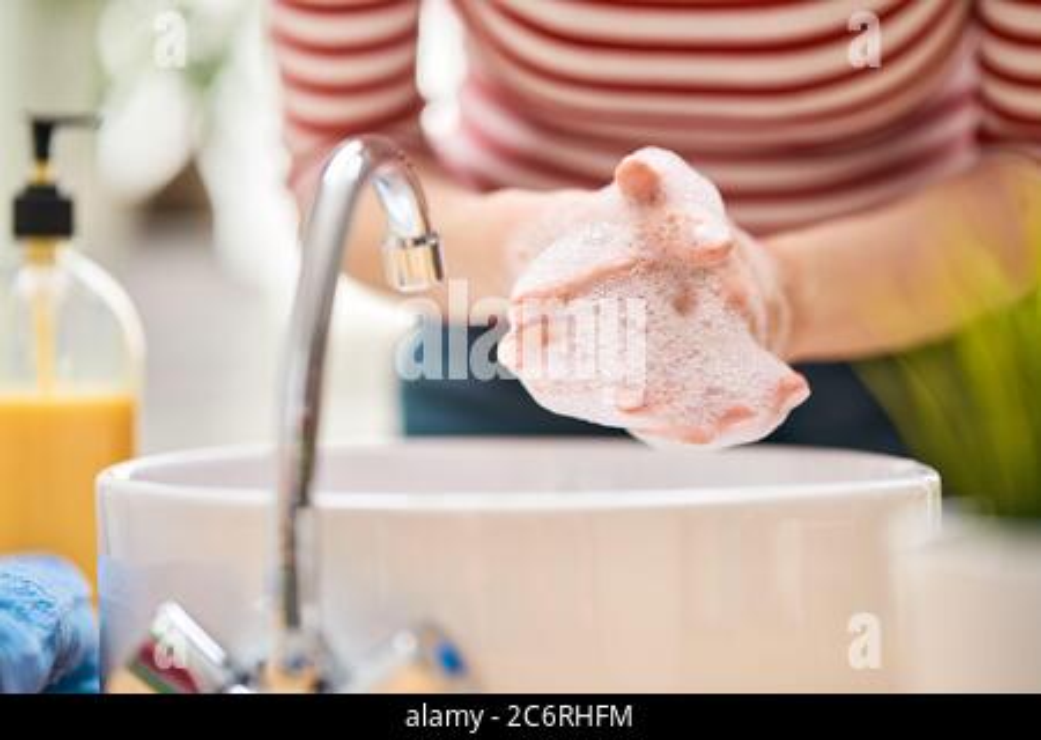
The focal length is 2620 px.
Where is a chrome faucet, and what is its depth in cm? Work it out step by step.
Position in the image: (299, 456)
Opposite edges: (271, 687), (378, 137)
Apparent size = √((378 − 271)² + (687 − 137)²) = 560 px
True size ≈ 23.7 cm
Depth = focal length × true size / apparent size = 2620 × 23.7 / 560 = 110.9 cm
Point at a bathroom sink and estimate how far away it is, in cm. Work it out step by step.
Position in the image: (544, 558)
Opposite edges: (107, 544), (884, 572)
Apparent size = √((884 − 107)² + (572 − 544)²) = 778 px
True size ≈ 33.2 cm
Depth = focal length × true size / apparent size = 2620 × 33.2 / 778 = 111.8 cm
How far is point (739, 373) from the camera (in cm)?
110.3
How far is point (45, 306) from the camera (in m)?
1.41
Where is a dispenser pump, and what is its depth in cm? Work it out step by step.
Position in the image: (42, 186)
Opposite edges: (38, 237), (58, 116)
Apparent size = √((58 − 38)² + (237 − 116)²) = 123 px
True size ≈ 6.4 cm
Depth = focal length × true size / apparent size = 2620 × 6.4 / 123 = 136.3 cm
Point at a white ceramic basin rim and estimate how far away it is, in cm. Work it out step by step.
Position in the image: (523, 475)
Opposite edges: (107, 475), (933, 475)
Apparent size = 933 − 107 = 826 px
True size ≈ 43.0 cm
Depth = focal length × true size / apparent size = 2620 × 43.0 / 826 = 136.4 cm
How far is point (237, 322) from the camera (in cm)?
174.8
